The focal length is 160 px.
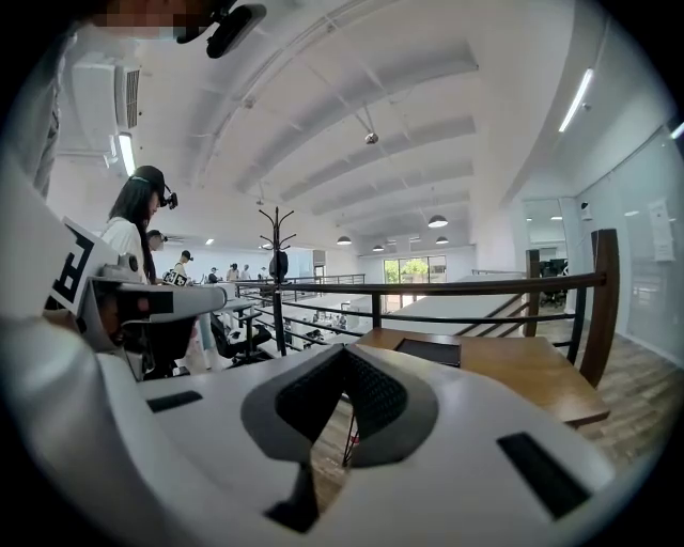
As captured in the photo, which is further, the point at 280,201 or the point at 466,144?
the point at 280,201

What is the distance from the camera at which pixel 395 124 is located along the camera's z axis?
2388 mm

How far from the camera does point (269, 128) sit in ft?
7.676

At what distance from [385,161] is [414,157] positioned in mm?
721

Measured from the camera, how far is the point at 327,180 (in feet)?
13.630

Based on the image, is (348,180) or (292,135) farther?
(348,180)

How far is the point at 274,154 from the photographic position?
3095 millimetres

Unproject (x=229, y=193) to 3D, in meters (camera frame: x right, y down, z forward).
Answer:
(-3.726, -2.509, 4.319)

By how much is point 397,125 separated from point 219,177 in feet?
15.035

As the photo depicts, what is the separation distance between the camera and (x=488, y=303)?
1.953 meters

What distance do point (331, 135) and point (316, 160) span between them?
3.097ft

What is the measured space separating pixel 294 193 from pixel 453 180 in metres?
4.918

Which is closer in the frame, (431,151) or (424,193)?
(431,151)

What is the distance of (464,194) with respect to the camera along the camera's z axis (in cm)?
439.3

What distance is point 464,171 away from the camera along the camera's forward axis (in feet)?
11.038

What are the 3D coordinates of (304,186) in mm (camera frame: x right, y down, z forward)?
(-1249, -2643, 4637)

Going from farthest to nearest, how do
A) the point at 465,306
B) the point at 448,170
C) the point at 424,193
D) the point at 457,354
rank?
1. the point at 424,193
2. the point at 448,170
3. the point at 465,306
4. the point at 457,354

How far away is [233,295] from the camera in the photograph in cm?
245.2

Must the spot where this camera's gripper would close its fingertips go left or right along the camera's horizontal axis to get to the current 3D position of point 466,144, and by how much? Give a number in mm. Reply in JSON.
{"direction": "right", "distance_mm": 2735}

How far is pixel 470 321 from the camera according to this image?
0.862 m

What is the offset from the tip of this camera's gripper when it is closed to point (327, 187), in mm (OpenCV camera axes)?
(-519, -2706, 4677)

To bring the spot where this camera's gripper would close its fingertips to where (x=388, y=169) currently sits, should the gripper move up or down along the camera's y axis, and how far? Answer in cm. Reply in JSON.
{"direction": "up", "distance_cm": 280.9}

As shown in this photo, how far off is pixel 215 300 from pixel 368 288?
1.167m

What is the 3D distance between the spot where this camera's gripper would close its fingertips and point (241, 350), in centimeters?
203.0

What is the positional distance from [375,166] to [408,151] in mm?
941

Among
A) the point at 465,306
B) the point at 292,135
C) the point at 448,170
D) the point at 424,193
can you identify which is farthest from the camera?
the point at 424,193

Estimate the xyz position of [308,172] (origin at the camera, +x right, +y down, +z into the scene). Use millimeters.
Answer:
(-990, -2728, 4021)
